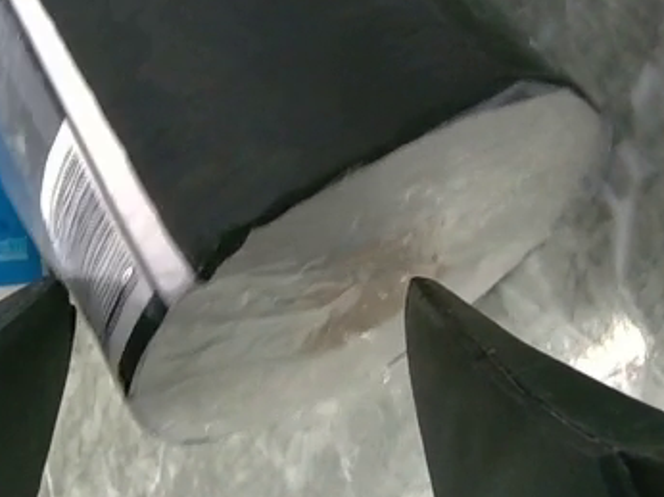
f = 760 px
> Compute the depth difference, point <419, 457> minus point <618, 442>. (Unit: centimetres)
Something like 13.5cm.
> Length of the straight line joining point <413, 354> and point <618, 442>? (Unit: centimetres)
Estimated: 6.8cm.
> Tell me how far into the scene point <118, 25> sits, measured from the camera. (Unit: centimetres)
Its depth is about 11.3cm.
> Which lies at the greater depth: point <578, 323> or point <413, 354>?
Point <578, 323> is the farther one.
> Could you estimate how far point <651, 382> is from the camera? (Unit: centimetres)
About 16.1cm from the camera.
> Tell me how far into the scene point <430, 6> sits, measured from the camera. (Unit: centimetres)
About 11.3cm from the camera.
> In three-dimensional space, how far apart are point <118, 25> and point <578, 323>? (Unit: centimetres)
Estimated: 11.5cm.
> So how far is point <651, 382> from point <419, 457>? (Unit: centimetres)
It comes to 6.8cm.
